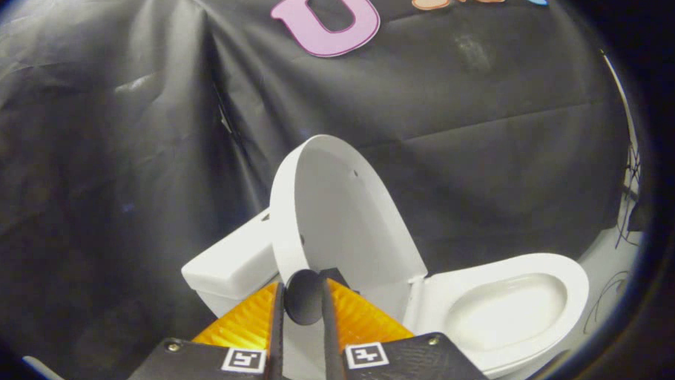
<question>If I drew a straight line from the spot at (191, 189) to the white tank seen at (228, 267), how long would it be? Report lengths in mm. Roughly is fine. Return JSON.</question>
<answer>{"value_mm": 397}</answer>
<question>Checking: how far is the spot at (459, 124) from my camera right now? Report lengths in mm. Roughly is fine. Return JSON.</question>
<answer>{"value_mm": 573}</answer>
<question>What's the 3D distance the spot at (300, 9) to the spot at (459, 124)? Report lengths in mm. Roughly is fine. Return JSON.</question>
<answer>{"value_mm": 622}</answer>
